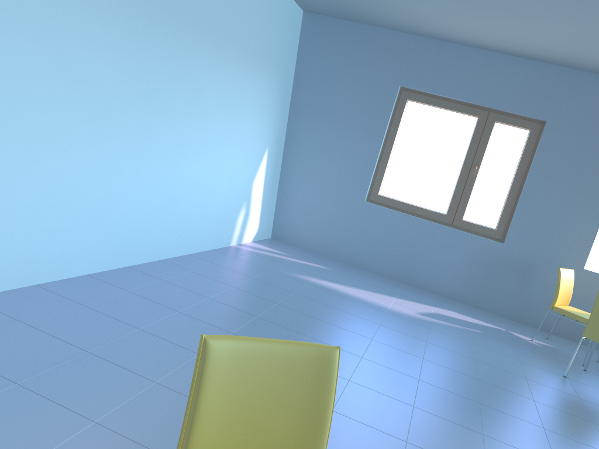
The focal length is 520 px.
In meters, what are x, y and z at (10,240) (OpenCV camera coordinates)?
(-1.45, 0.08, 2.60)

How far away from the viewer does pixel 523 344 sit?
14.6 feet

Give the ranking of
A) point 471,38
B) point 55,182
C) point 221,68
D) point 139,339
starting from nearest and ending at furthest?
point 139,339
point 55,182
point 221,68
point 471,38

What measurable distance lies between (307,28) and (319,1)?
0.56 metres

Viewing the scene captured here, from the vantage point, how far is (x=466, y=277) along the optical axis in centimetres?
534

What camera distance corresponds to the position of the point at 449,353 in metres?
3.67

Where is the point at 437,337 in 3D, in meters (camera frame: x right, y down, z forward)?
(1.06, 0.87, 3.97)

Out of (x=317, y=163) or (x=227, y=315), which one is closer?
(x=227, y=315)

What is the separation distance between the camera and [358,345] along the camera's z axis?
3.31 metres

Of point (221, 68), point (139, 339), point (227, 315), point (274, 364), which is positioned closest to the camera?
point (274, 364)

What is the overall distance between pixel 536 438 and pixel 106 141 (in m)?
2.86

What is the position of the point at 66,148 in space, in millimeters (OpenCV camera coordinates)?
(-1232, -403, 2742)

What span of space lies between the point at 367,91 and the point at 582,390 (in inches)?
135

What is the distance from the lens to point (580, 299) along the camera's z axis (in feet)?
16.6

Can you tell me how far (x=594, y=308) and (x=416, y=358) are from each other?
4.88ft

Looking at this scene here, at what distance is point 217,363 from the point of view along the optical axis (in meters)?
1.09

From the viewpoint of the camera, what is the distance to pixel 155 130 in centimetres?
338

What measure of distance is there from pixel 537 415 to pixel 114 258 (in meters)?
2.77

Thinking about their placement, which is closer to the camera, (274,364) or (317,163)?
(274,364)

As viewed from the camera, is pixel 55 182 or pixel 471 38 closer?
pixel 55 182

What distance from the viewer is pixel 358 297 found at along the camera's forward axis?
447 centimetres

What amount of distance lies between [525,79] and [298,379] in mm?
4790

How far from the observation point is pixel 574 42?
13.8 feet
